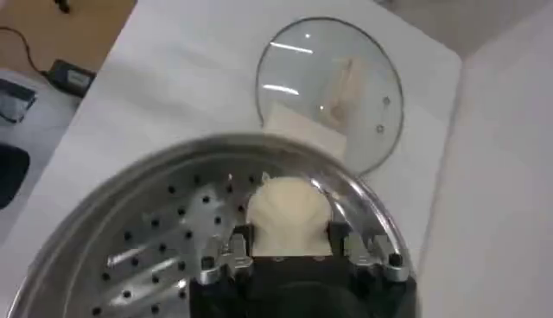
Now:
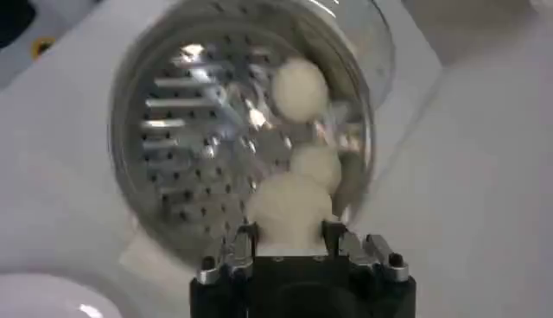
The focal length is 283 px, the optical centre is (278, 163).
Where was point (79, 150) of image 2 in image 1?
out of view
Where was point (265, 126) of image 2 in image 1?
hidden
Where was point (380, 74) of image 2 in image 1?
[388, 103]
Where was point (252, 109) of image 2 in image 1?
hidden
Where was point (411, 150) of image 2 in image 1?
[459, 181]
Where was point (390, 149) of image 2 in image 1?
[432, 184]
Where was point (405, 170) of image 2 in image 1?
[461, 211]
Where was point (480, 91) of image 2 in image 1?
[528, 82]
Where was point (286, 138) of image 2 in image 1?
hidden
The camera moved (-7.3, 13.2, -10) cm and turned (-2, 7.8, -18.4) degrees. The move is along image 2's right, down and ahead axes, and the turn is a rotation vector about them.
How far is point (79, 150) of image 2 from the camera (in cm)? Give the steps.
Match in image 1: out of view, so can't triangulate
Estimated depth ≈ 40.5 cm
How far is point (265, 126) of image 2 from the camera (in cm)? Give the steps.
Match in image 1: hidden, so can't triangulate
Estimated depth ≈ 36.9 cm
